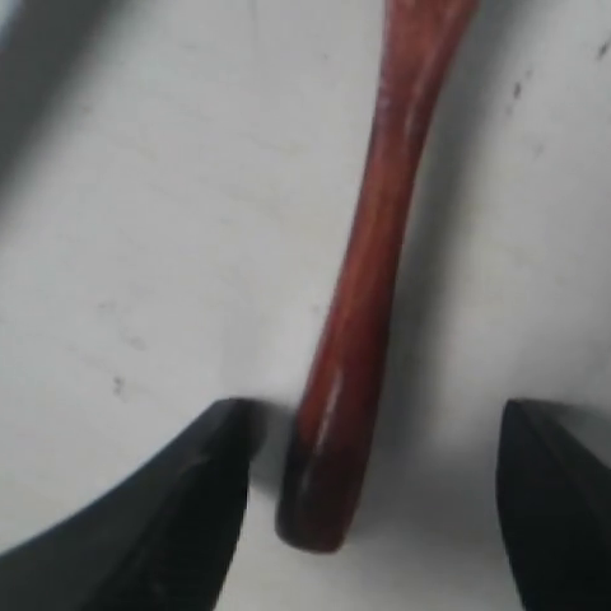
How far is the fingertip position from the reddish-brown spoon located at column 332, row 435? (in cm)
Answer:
1.4 cm
